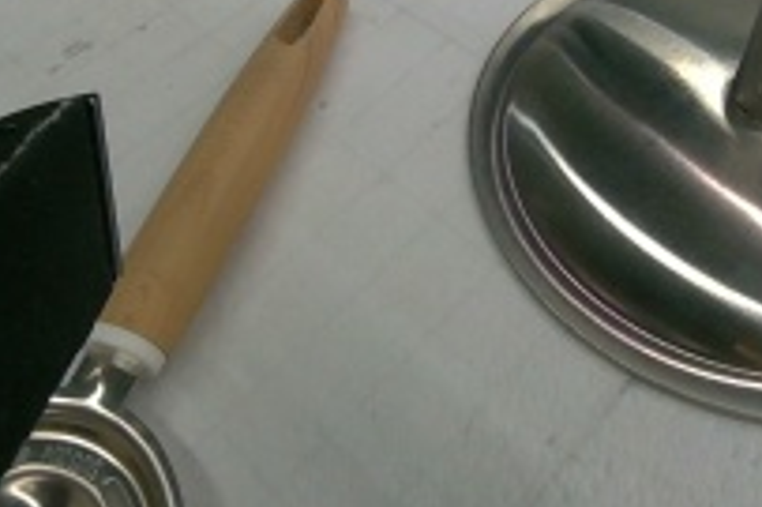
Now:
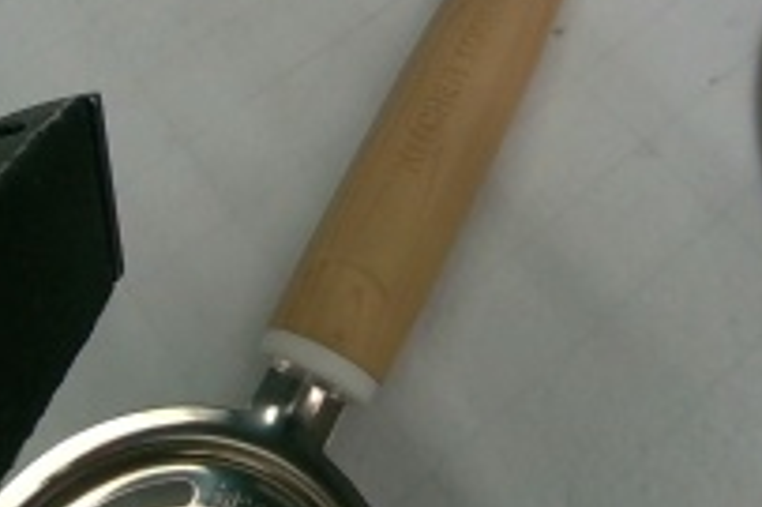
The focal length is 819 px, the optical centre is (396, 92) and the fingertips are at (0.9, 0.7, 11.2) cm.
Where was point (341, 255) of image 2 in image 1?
[134, 264]
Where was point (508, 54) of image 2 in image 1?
[267, 118]
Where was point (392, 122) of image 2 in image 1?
[179, 173]
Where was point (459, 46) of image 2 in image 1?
[230, 116]
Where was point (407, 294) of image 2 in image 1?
[187, 289]
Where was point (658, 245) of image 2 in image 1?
[391, 244]
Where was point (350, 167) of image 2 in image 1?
[151, 209]
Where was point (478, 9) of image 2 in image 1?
[246, 90]
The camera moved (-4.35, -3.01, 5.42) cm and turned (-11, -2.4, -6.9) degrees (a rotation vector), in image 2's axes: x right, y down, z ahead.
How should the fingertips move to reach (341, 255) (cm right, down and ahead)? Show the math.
Same point in image 1: (134, 264)
Lens distortion: small
Corrected for the turn = (134, 264) rotated by (11, 2.4, 6.9) degrees = (167, 74)
Parallax in y = 74 - 255 = -181 px
Pixels from centre = 74 - 92 = -18 px
Depth = (focal length * move down - pixels from centre * move ahead) / parallax = (819 * (-3.01) - (-18) * 5.42) / (-181) = (-2465.19 - (-97.56)) / (-181) = -2367.63 / (-181) = 13.1 cm
Right of the camera = (x - centre x) * depth / focal length = (341 - 396) * 13.1 / 819 = -0.9 cm
Down from the camera = (y - centre y) * depth / focal length = (255 - 92) * 13.1 / 819 = 2.6 cm
From the fingertips = (right, down, depth) - fingertips = (-0.9, 2.6, 13.1) - (0.9, 0.7, 11.2) = (-1.8, 1.9, 1.9) cm
Is that point where the fingertips would close? no
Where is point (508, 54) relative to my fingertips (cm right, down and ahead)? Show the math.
Same point in image 1: (267, 118)
Lens distortion: small
Corrected for the turn = (267, 118) rotated by (11, 2.4, 6.9) degrees = (308, -54)
Parallax in x = 308 - 508 = -200 px
Pixels from centre = 308 - 396 = -88 px
Depth = (focal length * move right - pixels from centre * move ahead) / parallax = (819 * (-4.35) - (-88) * 5.42) / (-200) = (-3562.65 - (-476.96)) / (-200) = -3085.69 / (-200) = 15.4 cm
Right of the camera = (x - centre x) * depth / focal length = (508 - 396) * 15.4 / 819 = 2.1 cm
Down from the camera = (y - centre y) * depth / focal length = (54 - 92) * 15.4 / 819 = -0.7 cm
From the fingertips = (right, down, depth) - fingertips = (2.1, -0.7, 15.4) - (0.9, 0.7, 11.2) = (1.2, -1.4, 4.2) cm
Is that point where the fingertips would close? no
